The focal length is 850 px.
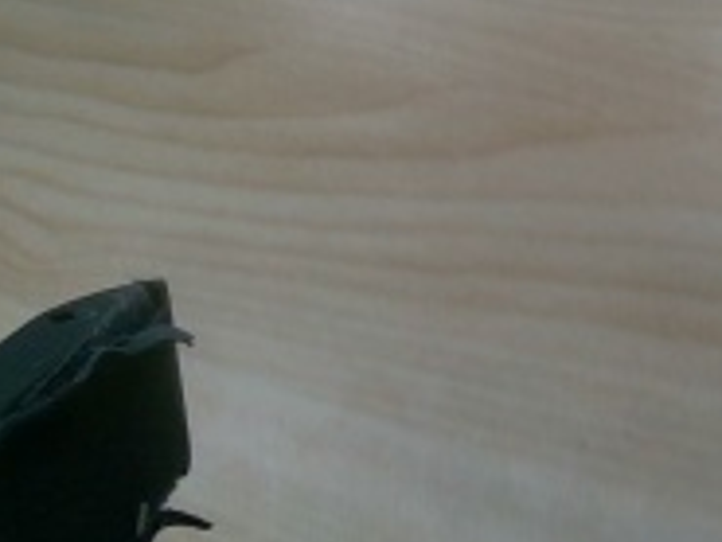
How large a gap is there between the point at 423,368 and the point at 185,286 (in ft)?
0.180

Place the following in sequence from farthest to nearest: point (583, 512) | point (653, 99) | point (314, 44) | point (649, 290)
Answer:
point (314, 44) > point (653, 99) > point (649, 290) > point (583, 512)

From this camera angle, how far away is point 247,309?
0.175m

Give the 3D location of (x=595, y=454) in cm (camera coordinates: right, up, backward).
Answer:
(3.9, -3.1, -13.9)

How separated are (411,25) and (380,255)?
76 millimetres

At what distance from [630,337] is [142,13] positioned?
167 mm

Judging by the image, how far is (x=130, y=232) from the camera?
196mm

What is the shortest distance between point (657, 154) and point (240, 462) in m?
0.105

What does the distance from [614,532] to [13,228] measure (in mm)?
146

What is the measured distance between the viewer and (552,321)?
157 millimetres

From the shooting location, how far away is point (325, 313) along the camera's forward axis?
17.0cm

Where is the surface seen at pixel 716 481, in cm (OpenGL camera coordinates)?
(5.8, -3.5, -13.1)

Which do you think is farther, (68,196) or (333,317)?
(68,196)

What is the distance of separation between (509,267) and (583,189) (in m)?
0.025

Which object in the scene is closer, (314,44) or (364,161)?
(364,161)

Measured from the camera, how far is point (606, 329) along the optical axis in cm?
15.2

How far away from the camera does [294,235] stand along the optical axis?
184 millimetres

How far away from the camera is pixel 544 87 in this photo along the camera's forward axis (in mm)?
196

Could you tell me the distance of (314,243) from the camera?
0.182m

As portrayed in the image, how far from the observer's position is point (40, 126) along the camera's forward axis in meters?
0.225

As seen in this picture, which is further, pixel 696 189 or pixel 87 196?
pixel 87 196

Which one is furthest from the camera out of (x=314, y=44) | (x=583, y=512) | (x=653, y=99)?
(x=314, y=44)

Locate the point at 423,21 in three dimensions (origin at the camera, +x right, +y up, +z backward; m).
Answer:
(0.017, 0.065, -0.221)
